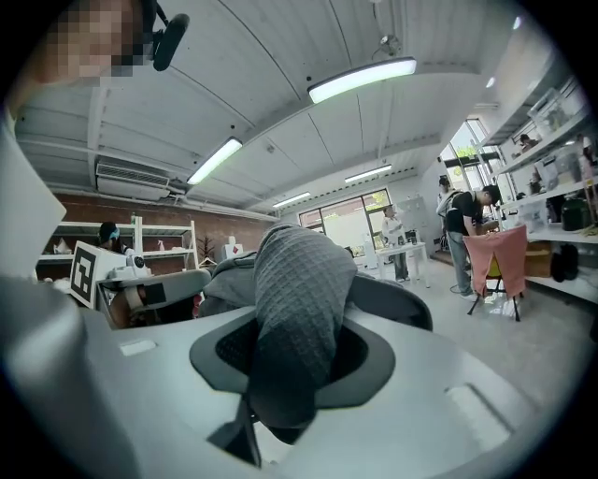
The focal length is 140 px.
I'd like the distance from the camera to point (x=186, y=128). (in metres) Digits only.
1.288

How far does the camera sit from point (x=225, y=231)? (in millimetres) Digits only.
3765

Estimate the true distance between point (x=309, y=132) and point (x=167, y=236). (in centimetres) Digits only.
335.1

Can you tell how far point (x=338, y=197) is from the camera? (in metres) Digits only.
4.955

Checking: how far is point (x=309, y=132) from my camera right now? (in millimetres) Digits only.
1992

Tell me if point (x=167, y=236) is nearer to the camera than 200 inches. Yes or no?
Yes

